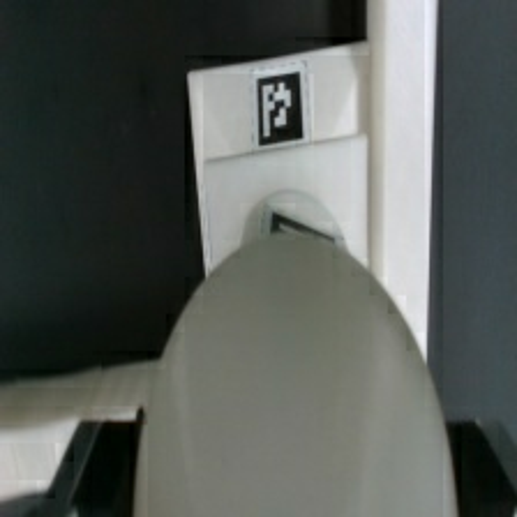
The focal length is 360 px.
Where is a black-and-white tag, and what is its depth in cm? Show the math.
Location: (280, 95)
Edges: (252, 106), (308, 106)
Span in pixels = 308 - 252 = 56 px
True span ~ 2.5 cm
Distance from the camera = focal length * true span / span in pixels = 360 * 2.5 / 56 = 16.1 cm
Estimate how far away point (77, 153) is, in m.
0.188
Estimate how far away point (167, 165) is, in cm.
18.8
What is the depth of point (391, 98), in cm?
15.1
